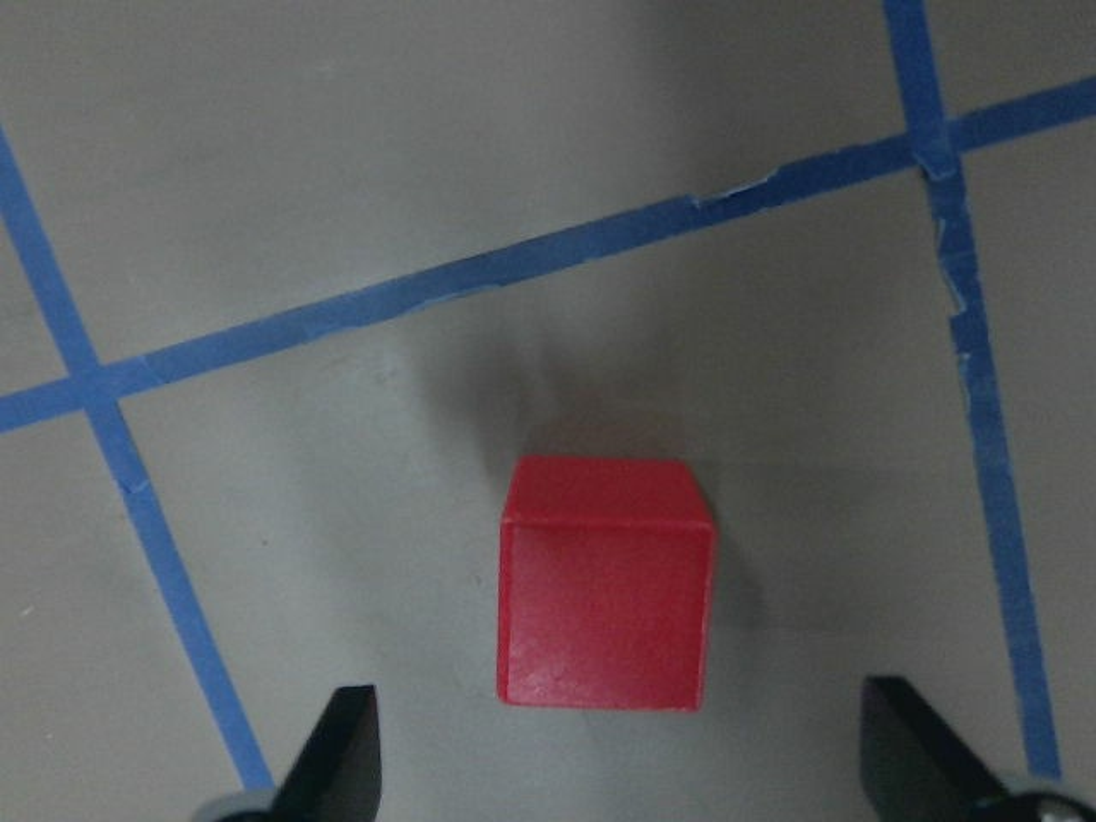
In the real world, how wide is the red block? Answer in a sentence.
Width-wise, the red block comes in at 49 mm.
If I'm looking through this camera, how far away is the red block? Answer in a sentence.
The estimated depth of the red block from the camera is 184 mm.
